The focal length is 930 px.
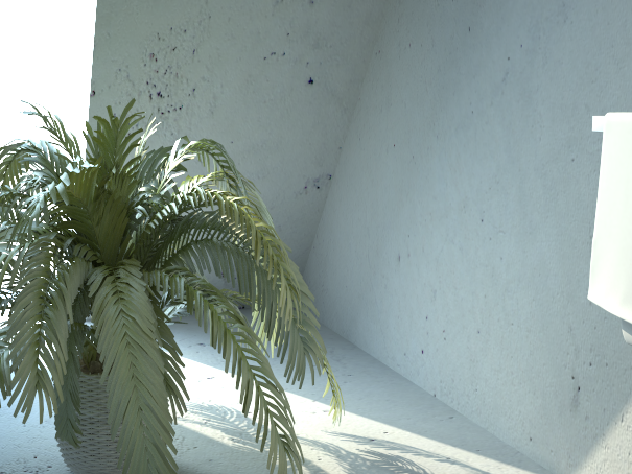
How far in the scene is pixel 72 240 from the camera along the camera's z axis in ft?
6.63

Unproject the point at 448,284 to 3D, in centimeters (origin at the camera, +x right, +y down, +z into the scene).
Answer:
(38, 14, 272)

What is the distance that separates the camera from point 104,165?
2.05 m

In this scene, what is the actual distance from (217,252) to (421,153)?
101 cm

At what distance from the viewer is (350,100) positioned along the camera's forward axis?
3242mm

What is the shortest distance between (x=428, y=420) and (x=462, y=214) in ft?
1.91

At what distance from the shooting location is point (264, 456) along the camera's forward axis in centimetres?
234

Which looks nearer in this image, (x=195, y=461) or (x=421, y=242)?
(x=195, y=461)

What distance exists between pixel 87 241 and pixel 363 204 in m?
1.38

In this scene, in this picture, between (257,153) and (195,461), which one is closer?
(195,461)

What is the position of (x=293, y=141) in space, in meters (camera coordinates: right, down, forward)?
(-0.08, -0.34, 3.30)

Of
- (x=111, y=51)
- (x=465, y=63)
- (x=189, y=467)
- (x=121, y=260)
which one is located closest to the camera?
(x=121, y=260)

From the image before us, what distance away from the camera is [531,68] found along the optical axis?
2.28 m

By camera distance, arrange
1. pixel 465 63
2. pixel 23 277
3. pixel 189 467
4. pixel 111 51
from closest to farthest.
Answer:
pixel 23 277
pixel 189 467
pixel 465 63
pixel 111 51

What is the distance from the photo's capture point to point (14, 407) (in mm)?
2647

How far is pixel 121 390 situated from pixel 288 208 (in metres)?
1.85

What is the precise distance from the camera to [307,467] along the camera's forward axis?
2.29m

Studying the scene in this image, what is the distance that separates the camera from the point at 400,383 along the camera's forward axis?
2.95 meters

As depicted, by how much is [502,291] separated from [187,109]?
1.23 metres

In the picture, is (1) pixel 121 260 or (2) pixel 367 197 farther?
(2) pixel 367 197

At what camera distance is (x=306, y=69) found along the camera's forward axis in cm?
309

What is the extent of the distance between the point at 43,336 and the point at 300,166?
179 cm

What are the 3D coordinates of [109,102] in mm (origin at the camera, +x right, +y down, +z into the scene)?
(-669, -434, 2945)
